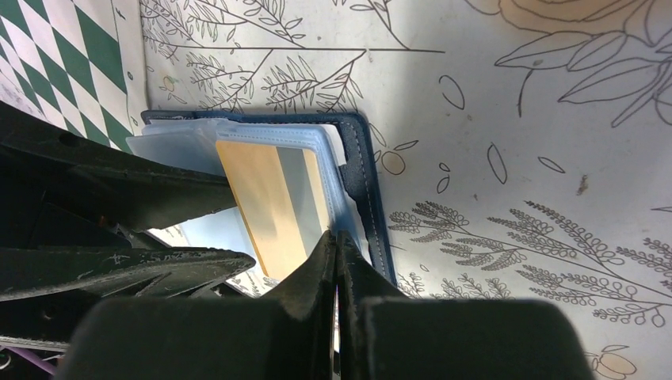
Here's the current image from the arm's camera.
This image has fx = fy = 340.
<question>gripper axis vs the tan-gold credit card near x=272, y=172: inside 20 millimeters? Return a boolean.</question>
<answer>false</answer>
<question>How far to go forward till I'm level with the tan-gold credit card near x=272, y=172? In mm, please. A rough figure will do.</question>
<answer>17 millimeters</answer>
